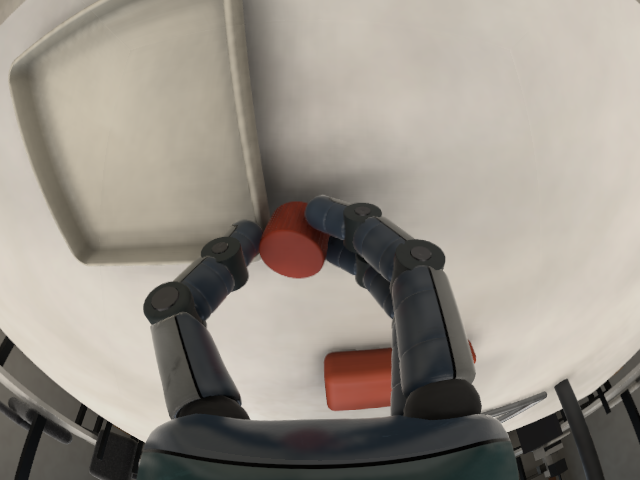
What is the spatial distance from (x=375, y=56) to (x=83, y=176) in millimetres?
161

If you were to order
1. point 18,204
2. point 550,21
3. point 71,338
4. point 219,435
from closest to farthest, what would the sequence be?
point 219,435 < point 550,21 < point 18,204 < point 71,338

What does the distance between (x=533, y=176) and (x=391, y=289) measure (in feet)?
0.402

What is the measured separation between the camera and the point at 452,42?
0.296 feet

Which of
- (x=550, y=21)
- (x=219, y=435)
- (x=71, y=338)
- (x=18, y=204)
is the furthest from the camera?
(x=71, y=338)

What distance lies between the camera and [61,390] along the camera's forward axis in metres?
2.826

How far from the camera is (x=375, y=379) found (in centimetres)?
19.4

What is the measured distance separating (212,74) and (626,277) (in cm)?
44.3

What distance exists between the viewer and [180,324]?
0.069 metres

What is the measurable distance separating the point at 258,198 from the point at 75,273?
190 mm

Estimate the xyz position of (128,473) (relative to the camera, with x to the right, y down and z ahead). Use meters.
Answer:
(-1.304, 1.590, 1.110)

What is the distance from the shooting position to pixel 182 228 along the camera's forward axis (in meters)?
0.138

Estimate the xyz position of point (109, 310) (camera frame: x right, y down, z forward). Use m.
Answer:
(-0.185, 0.062, 0.194)

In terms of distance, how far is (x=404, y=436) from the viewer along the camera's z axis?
35 mm

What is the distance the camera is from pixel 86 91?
8.9cm

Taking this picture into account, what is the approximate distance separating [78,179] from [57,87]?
2.16 inches

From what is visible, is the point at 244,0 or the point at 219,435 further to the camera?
the point at 244,0

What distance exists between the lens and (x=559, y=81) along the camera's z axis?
3.64 inches

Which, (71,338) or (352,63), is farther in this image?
(71,338)

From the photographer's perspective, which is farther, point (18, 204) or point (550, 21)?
point (18, 204)

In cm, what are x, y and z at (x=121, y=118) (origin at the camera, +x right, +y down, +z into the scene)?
(-9.3, -5.7, 10.0)

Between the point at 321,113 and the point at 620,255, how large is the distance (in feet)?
1.054

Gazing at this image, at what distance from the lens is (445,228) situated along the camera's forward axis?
0.148 m
